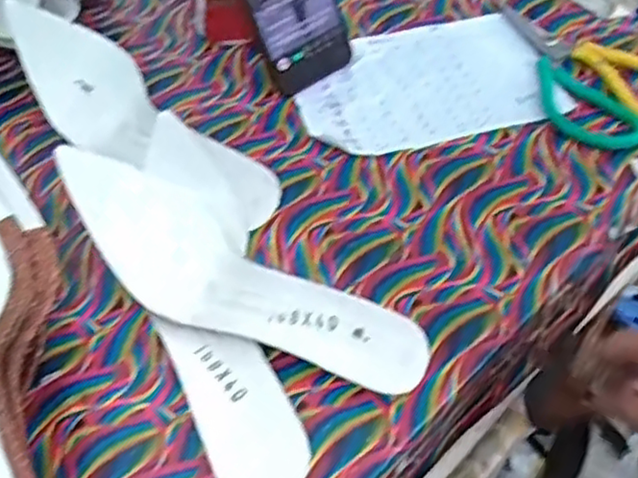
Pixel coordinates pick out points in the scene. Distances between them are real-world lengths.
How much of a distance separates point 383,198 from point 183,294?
161mm

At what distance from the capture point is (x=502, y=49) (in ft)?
1.89

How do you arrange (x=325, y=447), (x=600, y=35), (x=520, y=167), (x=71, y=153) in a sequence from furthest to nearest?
(x=600, y=35), (x=520, y=167), (x=71, y=153), (x=325, y=447)

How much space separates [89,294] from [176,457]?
133 millimetres

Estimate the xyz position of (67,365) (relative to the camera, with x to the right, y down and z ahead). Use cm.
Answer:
(-15.6, 7.8, 42.5)

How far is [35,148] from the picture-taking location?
539mm

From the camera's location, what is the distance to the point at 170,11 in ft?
2.08

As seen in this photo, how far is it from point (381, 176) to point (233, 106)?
5.58 inches

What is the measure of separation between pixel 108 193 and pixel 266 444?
7.33 inches

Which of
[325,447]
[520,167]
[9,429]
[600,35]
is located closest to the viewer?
[9,429]

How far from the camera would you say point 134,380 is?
0.42 metres

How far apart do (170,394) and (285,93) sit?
0.884 ft

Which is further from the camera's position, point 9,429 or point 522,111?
point 522,111

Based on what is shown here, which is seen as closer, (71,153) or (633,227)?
(71,153)

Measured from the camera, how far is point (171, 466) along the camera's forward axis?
385 mm

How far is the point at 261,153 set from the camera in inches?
20.67

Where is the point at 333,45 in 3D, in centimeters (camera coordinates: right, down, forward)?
(1.2, -16.0, 56.4)

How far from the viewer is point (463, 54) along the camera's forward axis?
22.59 inches

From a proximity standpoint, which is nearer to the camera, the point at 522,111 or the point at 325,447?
the point at 325,447

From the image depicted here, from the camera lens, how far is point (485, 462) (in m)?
0.92

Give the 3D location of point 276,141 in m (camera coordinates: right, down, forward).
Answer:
(-0.033, -0.076, 0.534)

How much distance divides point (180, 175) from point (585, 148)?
0.990ft

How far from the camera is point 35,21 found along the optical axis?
20.79 inches
